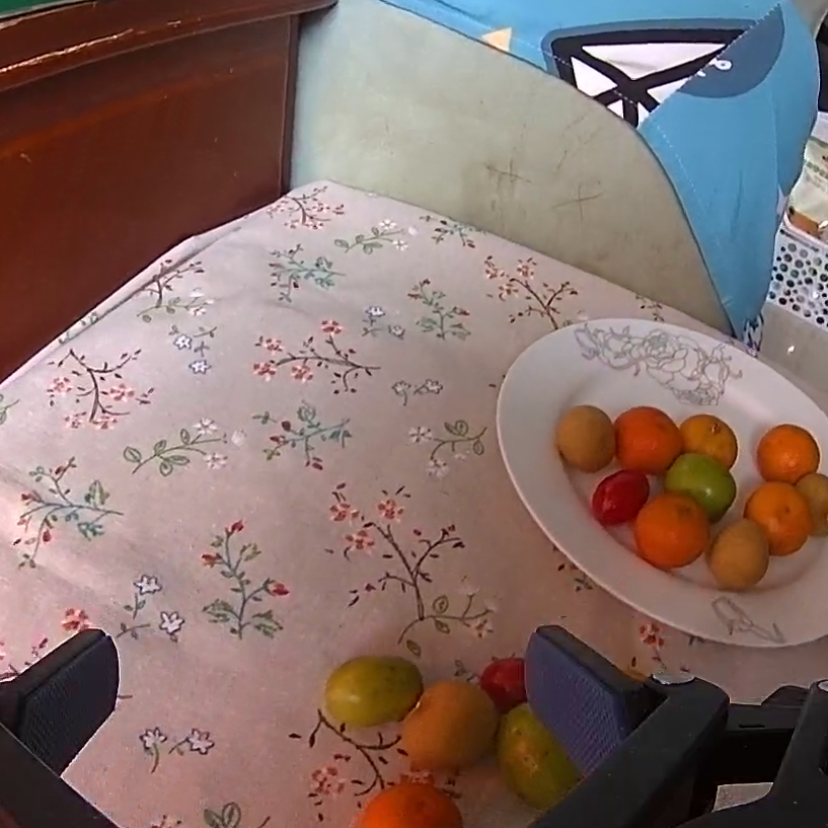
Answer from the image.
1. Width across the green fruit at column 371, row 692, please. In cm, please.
3.1
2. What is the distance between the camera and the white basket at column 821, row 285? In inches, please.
41.9
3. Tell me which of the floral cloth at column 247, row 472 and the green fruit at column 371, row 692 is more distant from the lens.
floral cloth
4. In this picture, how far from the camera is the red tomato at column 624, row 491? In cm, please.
29.2
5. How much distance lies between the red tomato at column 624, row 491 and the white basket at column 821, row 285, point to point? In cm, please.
109.9
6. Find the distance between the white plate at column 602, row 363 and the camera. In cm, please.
36.9
